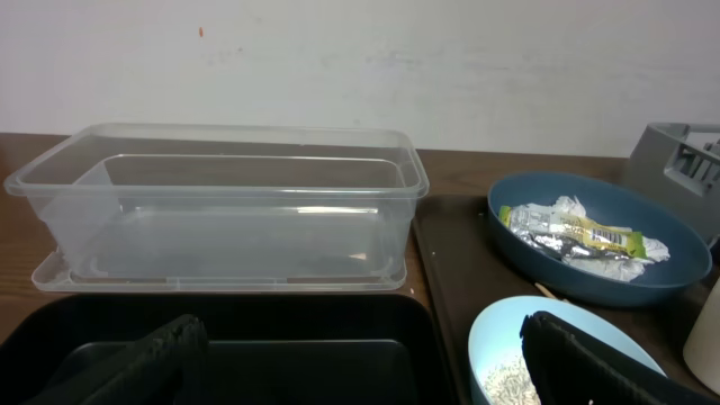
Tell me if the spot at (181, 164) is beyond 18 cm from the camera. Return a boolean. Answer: true
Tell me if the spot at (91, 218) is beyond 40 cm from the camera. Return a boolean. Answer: false
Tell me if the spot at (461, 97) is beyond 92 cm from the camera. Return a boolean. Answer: false
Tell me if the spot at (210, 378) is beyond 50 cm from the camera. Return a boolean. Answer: false
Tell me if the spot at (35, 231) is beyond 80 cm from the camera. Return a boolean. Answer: false
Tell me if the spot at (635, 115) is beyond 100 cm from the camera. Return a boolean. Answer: false
